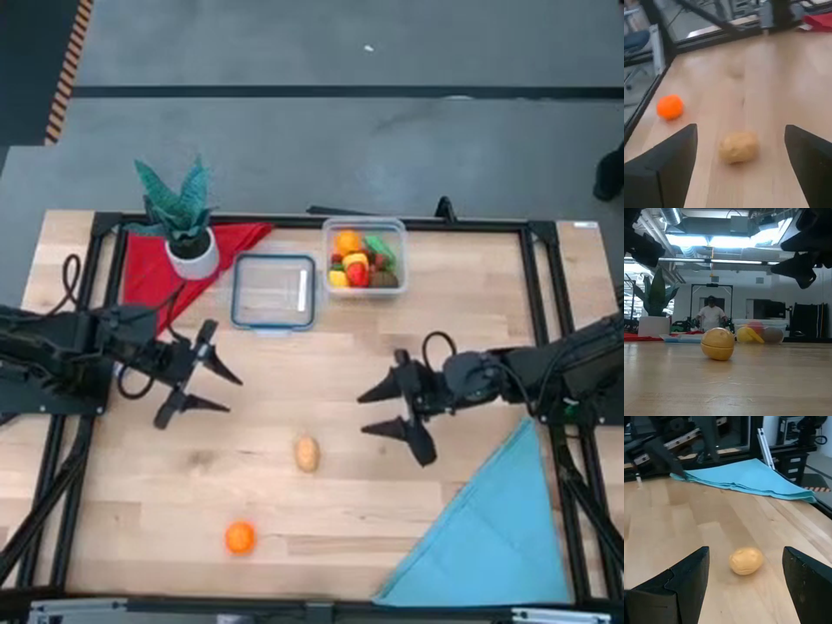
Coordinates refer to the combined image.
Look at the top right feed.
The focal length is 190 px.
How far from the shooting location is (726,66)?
0.466 metres

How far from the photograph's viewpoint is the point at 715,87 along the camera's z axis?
0.414 meters

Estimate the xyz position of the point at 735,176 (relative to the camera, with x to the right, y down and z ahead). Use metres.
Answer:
(0.010, 0.096, 0.247)

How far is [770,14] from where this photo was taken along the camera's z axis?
0.559 metres

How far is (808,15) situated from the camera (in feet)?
1.568

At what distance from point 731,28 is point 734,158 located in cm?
43.2

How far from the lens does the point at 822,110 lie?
11.22 inches

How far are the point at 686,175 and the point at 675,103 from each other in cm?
29.4

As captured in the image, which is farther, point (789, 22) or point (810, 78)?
point (789, 22)

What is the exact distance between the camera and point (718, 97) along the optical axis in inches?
15.10

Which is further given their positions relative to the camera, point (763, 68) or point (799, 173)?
point (763, 68)

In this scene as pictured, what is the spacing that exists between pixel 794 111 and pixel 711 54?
328mm

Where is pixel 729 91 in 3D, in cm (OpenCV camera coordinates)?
(0.3, -2.6, 38.8)

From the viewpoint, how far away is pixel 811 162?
8.3 centimetres

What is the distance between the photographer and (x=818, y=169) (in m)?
0.078

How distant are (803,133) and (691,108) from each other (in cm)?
31.5

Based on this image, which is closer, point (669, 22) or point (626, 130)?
point (626, 130)
